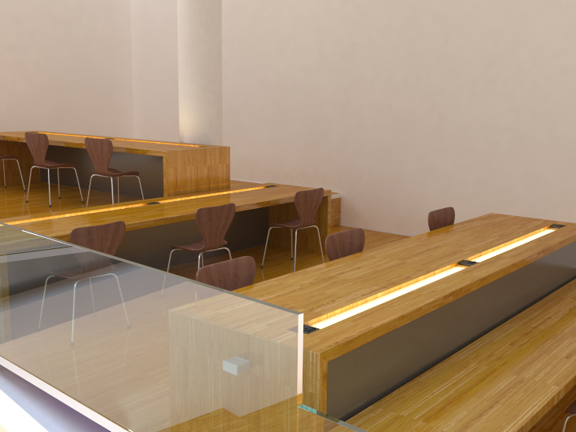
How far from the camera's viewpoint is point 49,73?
8.98 m

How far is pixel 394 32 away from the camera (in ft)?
23.6

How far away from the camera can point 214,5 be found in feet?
21.8

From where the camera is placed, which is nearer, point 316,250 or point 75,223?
point 75,223

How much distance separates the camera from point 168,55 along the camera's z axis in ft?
30.9

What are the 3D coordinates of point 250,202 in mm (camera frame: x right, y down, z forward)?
(-304, -111, 5643)

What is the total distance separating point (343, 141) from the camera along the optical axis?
7775mm

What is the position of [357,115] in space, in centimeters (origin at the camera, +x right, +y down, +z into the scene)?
(76, -110, 761)

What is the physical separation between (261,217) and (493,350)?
3.80m

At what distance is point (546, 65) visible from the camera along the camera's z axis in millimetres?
6249

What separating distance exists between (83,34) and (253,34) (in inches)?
96.3

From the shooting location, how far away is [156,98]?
968 cm

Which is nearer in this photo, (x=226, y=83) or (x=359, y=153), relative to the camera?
(x=359, y=153)

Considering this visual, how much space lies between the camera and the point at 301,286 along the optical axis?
320cm

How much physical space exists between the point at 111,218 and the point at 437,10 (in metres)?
3.93

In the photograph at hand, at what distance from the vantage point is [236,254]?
645 cm

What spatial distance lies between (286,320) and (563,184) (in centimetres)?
475

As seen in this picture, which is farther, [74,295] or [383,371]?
[74,295]

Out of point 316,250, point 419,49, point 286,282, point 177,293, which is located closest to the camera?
point 177,293

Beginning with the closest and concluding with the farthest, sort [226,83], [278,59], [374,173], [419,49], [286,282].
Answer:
[286,282] < [419,49] < [374,173] < [278,59] < [226,83]

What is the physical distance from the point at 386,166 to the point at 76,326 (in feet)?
15.6

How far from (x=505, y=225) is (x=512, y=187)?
198 centimetres

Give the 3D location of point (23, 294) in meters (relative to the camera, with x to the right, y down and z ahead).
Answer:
(-1.37, 0.41, 3.65)
